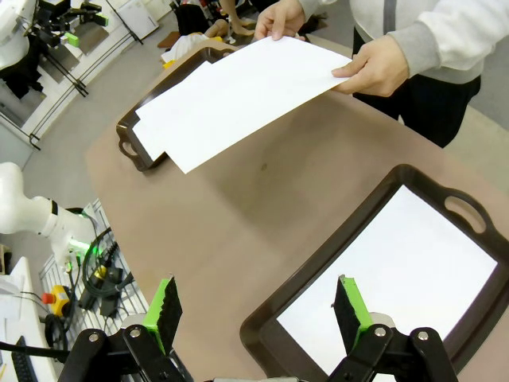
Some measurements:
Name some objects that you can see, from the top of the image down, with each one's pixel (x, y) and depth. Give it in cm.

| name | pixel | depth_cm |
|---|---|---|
| brown plastic tray | [129, 144] | 76.9 |
| brown plastic tray | [268, 342] | 40.5 |

